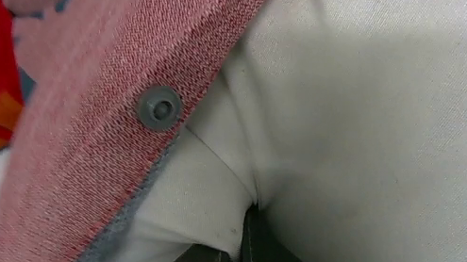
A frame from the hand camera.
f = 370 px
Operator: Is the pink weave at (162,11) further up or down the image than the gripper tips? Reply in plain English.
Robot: In the image, the pink weave at (162,11) appears further up.
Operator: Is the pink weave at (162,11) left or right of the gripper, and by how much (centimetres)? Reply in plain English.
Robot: To line the gripper up with the pink weave at (162,11), it needs to move 1.6 centimetres to the left.
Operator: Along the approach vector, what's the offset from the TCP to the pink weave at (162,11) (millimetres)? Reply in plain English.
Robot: The gripper's remaining advance to be level with the pink weave at (162,11) is 7 millimetres.
